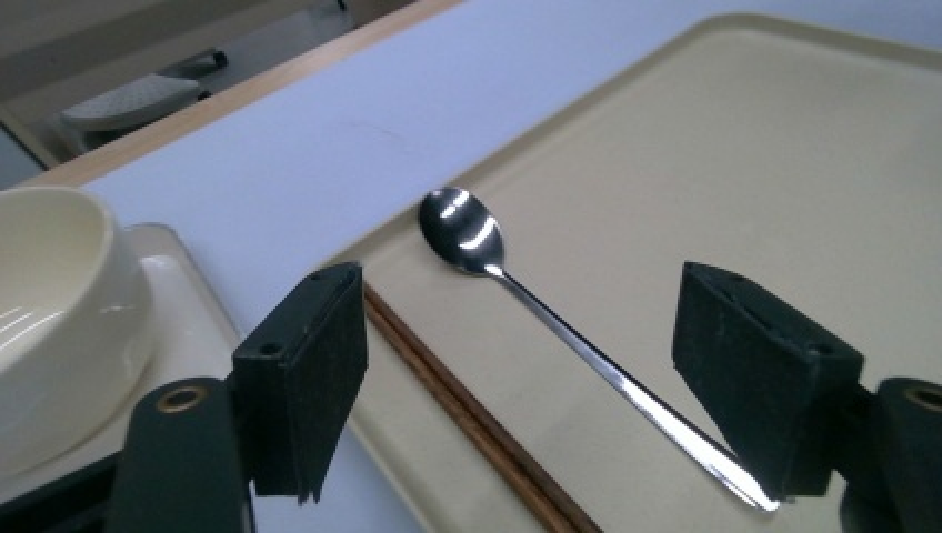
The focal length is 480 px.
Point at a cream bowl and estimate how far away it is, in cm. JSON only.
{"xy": [76, 300], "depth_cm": 15.5}
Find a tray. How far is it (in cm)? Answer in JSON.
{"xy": [743, 161], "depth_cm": 25.6}
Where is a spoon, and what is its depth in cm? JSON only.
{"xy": [458, 227], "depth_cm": 22.7}
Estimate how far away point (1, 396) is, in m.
0.143
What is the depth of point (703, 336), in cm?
9.1
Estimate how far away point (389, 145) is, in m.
0.312
